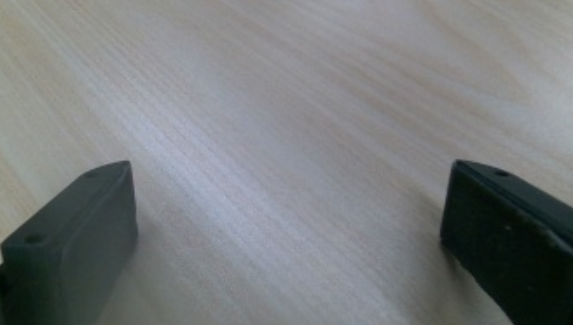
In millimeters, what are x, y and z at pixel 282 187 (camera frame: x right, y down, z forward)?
(-2, 7, 111)

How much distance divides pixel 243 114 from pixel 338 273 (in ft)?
0.184

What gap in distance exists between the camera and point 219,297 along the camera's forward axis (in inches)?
3.78

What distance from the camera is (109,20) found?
0.137 m

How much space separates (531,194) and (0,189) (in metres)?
0.133

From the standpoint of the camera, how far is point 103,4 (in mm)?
141

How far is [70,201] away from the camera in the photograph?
0.223ft

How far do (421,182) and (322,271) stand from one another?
41 millimetres

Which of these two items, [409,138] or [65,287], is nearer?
[65,287]

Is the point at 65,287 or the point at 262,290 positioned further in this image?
the point at 262,290

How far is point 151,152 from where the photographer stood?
11.3cm

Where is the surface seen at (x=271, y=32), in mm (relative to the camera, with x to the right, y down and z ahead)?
(-6, -48, 139)

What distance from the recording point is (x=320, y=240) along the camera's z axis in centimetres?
10.5

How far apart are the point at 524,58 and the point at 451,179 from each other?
8.0 centimetres

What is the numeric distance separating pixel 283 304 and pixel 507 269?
5.0 cm

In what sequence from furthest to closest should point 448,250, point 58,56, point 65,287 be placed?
point 58,56 > point 448,250 > point 65,287

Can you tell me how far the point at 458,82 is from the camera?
0.134m

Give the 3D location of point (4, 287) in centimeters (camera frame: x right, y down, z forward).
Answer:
(-4.5, 2.0, 5.6)

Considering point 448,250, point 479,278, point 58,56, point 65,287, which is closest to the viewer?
point 65,287

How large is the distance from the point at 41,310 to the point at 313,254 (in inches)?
2.56

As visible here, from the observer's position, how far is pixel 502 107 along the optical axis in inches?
5.13

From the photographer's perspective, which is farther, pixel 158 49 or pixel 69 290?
pixel 158 49

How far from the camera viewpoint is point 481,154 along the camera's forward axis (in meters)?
0.122
